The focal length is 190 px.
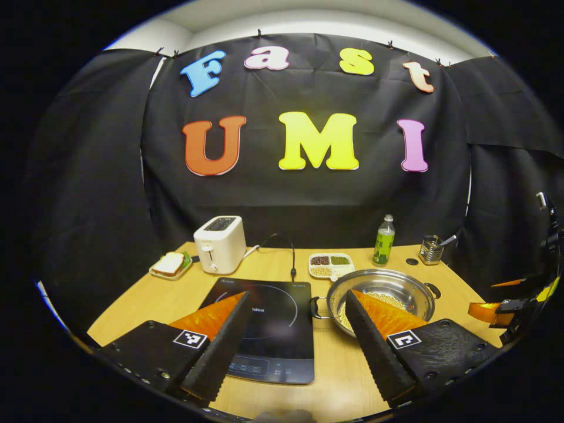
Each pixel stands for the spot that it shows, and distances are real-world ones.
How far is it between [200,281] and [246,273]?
0.554 feet

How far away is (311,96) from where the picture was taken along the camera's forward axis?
710 millimetres

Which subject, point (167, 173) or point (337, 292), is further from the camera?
point (167, 173)

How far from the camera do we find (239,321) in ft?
0.366

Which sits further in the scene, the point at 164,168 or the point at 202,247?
the point at 164,168

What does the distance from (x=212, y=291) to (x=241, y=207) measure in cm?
48.5

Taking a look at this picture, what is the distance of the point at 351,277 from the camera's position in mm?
458

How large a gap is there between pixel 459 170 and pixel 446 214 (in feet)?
1.031

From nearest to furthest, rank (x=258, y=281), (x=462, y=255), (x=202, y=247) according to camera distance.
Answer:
(x=258, y=281), (x=202, y=247), (x=462, y=255)

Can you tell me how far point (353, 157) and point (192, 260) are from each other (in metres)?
0.857

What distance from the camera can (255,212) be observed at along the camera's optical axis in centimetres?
85.4

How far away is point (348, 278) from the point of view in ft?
1.497

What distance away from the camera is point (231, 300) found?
0.131 metres

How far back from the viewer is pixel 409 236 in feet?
2.525

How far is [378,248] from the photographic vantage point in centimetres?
58.0

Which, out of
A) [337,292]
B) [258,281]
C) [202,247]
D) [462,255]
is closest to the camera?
[337,292]

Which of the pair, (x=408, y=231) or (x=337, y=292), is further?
(x=408, y=231)

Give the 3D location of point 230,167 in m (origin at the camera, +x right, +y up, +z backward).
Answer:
(-0.240, 0.228, -0.814)

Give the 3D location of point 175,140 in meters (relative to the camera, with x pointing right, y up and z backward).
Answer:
(-0.554, 0.407, -0.789)

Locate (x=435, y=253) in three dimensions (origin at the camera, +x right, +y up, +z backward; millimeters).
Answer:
(564, -179, -511)

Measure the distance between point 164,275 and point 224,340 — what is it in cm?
62.4

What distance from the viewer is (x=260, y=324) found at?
331mm

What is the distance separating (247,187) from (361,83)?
0.815 metres
